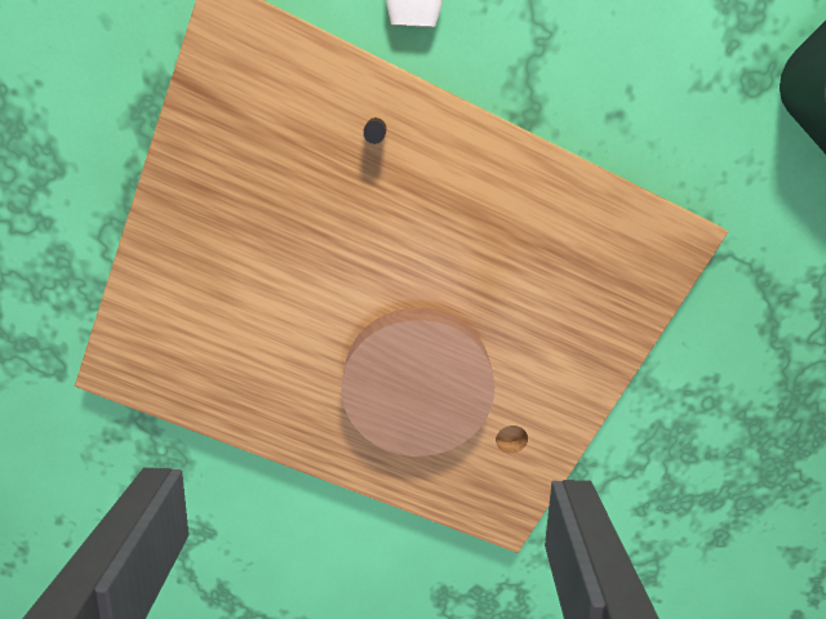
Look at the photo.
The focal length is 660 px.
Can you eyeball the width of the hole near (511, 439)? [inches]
about 0.5 inches
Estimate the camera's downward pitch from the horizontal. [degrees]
about 69°
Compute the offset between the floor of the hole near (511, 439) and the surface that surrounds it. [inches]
about 0.3 inches
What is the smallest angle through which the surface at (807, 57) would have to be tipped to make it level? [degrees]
about 90°
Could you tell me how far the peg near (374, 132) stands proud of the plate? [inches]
about 0.4 inches
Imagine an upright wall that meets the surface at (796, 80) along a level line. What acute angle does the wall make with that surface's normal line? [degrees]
about 90°
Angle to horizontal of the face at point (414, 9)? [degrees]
about 7°
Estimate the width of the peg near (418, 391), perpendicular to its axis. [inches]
about 2.1 inches
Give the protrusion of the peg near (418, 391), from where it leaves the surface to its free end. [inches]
about 0.5 inches
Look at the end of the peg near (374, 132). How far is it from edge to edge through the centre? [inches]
about 0.3 inches
